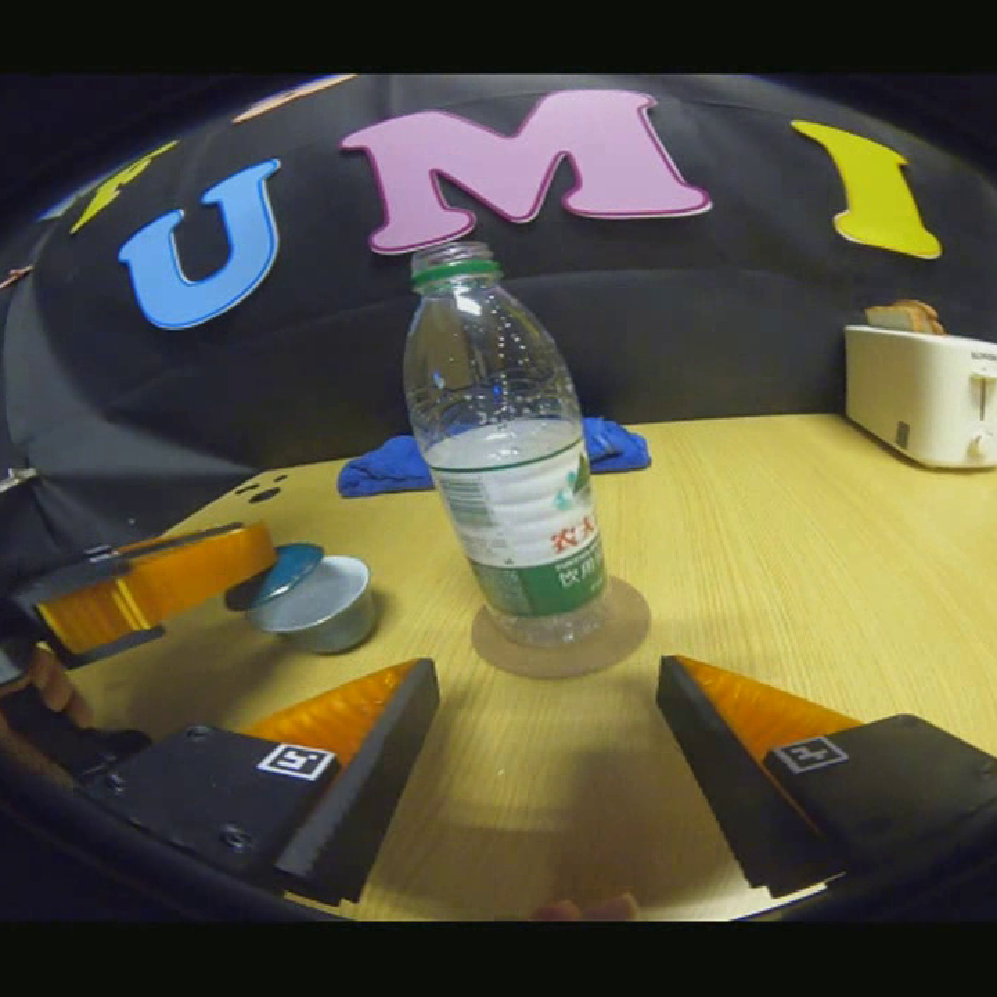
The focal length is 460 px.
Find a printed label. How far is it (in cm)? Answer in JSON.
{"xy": [536, 533], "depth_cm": 19.2}
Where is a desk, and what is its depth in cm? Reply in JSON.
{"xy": [871, 596], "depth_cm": 22.4}
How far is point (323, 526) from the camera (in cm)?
47.1
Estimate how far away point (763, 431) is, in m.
0.50
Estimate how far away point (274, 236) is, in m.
0.43
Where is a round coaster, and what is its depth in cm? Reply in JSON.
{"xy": [558, 662], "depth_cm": 23.5}
